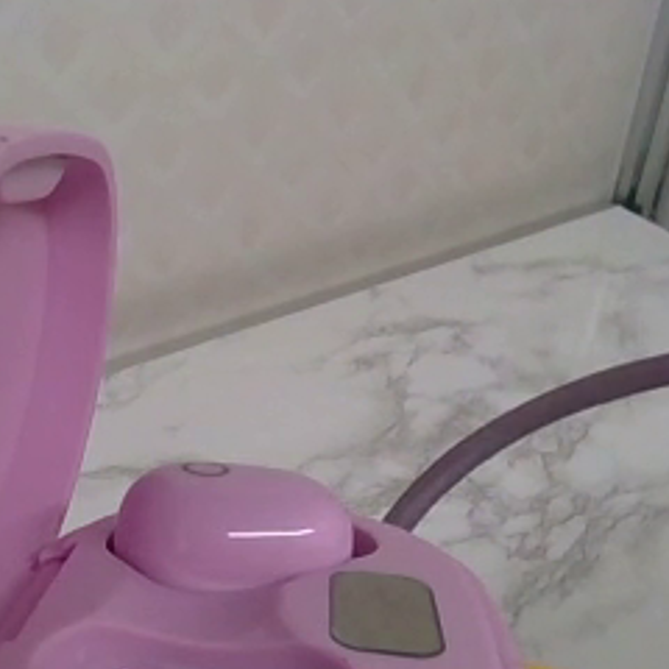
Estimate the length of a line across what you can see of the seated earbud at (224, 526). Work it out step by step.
Actual size: about 2.1 cm
Edge pixels: (115, 526), (352, 526)
Apparent size = 352 - 115 = 237 px
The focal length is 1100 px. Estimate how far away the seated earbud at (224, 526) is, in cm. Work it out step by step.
Depth = focal length * actual size / apparent size = 1100 * 2.1 / 237 = 9.7 cm
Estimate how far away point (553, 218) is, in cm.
86.8
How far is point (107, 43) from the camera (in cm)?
57.1
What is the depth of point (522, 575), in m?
0.536
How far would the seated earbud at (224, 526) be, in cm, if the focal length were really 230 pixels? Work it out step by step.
Depth = focal length * actual size / apparent size = 230 * 2.1 / 237 = 2.0 cm
